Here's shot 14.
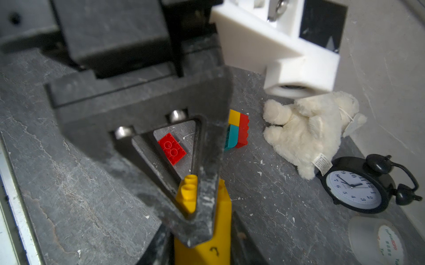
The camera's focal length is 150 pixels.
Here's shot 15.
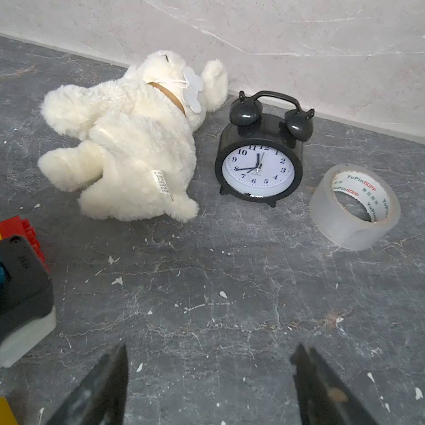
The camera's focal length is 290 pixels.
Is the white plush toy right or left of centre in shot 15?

Left

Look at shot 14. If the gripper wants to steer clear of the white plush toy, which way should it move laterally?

Left

